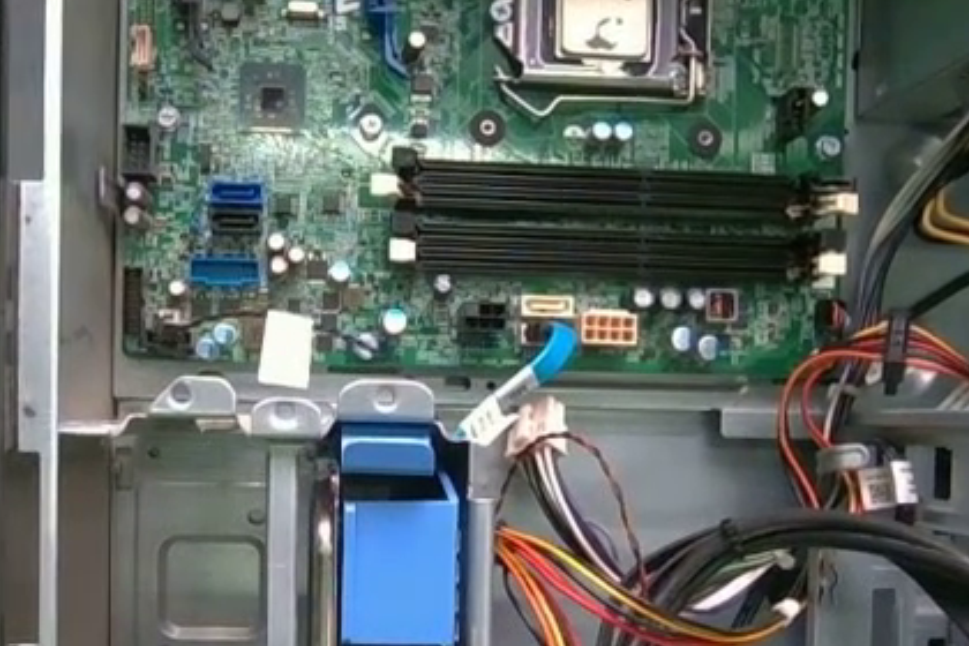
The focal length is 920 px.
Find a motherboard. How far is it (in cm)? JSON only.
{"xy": [448, 116], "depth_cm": 30.6}
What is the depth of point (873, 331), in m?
0.29
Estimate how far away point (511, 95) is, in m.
0.30
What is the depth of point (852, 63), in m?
0.33
